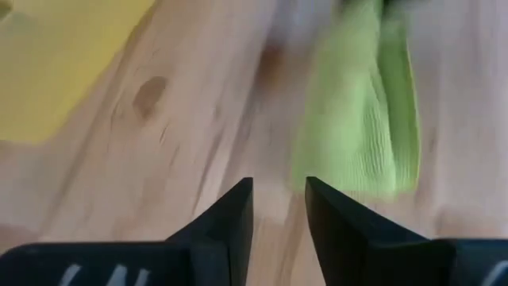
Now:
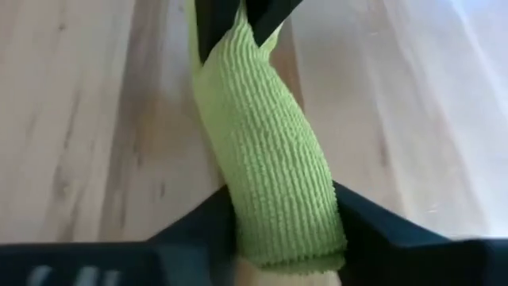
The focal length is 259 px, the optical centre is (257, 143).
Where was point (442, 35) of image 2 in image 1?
out of view
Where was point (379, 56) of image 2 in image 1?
[442, 81]
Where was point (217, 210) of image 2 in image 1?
on the gripper
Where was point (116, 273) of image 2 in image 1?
on the gripper
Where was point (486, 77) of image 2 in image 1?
out of view
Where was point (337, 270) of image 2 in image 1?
on the gripper
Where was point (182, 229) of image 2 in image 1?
on the gripper
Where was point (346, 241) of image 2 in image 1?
on the gripper
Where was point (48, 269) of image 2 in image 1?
on the gripper
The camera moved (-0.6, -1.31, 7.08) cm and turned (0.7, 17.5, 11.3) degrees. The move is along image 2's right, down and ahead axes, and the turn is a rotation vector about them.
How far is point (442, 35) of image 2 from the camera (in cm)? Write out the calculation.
Match in image 1: out of view, so can't triangulate
Depth by eye ≈ 15.3 cm
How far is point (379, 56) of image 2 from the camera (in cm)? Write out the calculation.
Match in image 1: (442, 81)
Lens distortion: small
Without the rotation = (442, 81) rotated by (-0.7, -17.5, -11.3) degrees = (329, 70)
Shift in x = 329 − 379 = -50 px
Pixels from centre = 329 − 257 = 72 px
Depth = (focal length × move right − pixels from centre × move ahead) / shift = (259 × (-0.6) − 72 × 7.08) / (-50) = (-155.4 − 509.76) / (-50) = -665.16 / (-50) = 13.3 cm
